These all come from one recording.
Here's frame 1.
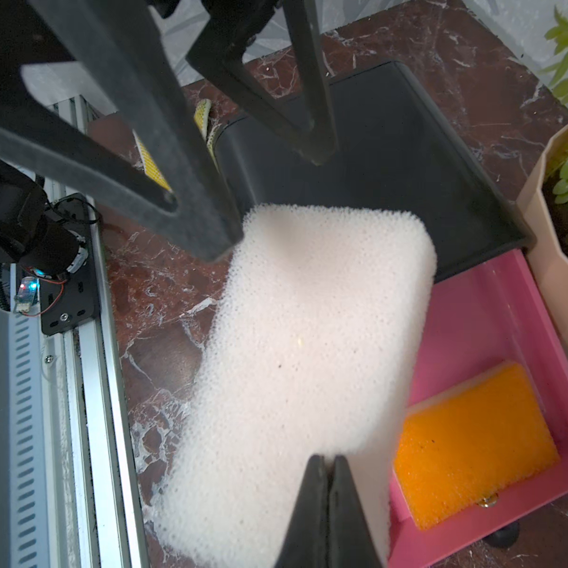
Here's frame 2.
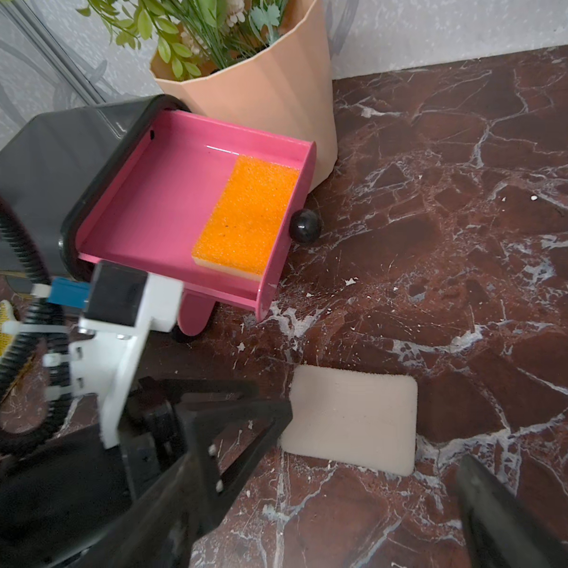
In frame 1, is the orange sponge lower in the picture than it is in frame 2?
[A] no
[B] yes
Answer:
[B] yes
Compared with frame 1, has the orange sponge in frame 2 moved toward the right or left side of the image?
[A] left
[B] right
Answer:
[A] left
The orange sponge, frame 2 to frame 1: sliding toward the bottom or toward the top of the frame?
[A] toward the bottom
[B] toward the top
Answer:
[A] toward the bottom
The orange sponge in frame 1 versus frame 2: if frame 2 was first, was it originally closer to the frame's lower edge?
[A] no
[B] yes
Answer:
[A] no
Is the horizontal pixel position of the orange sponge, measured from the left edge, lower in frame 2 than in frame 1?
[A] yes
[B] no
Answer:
[A] yes
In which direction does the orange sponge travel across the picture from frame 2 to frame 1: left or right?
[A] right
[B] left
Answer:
[A] right
